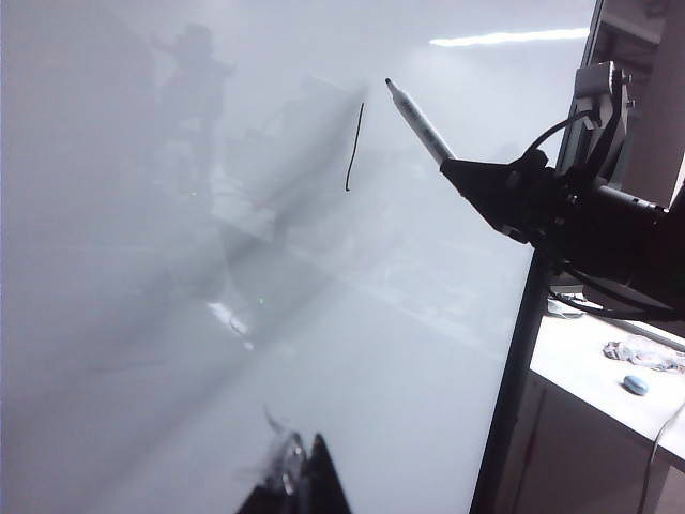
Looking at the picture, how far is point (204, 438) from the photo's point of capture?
0.463 meters

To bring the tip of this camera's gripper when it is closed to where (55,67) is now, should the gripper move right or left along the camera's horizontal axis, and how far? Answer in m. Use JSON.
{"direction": "left", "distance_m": 0.170}

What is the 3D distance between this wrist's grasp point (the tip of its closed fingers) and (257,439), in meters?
0.435

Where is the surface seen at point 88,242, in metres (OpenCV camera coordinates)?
(-0.190, -0.011, 0.353)

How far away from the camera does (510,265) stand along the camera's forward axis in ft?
2.067

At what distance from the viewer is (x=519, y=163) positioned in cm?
33.8

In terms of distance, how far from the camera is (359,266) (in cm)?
49.7

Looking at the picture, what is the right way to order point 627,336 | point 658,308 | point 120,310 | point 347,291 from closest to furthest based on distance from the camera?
point 658,308 → point 120,310 → point 347,291 → point 627,336

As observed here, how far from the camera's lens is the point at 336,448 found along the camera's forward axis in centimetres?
56.0

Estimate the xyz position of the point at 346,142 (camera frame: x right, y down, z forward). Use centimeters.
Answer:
(-0.5, -10.4, 43.6)

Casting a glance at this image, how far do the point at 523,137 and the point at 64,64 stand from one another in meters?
0.474

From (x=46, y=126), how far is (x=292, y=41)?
18.1 centimetres

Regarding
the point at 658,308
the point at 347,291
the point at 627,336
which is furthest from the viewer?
the point at 627,336

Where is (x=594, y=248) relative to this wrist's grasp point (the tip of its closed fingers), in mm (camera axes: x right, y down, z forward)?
(164, -44, 216)

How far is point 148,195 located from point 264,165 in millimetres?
93

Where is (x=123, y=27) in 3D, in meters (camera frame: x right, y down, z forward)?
(-0.143, -0.145, 0.305)

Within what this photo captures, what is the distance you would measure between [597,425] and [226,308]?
98.2cm

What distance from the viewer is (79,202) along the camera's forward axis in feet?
1.114

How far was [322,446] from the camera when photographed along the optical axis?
0.547 metres

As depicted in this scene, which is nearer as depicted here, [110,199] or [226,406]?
[110,199]

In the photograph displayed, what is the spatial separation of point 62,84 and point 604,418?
1157 millimetres

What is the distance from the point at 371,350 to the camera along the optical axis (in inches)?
21.46

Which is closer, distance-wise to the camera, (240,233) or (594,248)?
(594,248)

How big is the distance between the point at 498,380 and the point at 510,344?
0.184 feet

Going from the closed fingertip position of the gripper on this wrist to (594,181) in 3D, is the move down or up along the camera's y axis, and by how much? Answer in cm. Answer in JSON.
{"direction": "up", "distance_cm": 8.9}

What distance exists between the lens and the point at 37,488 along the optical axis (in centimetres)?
39.5

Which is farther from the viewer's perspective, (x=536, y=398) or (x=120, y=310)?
(x=536, y=398)
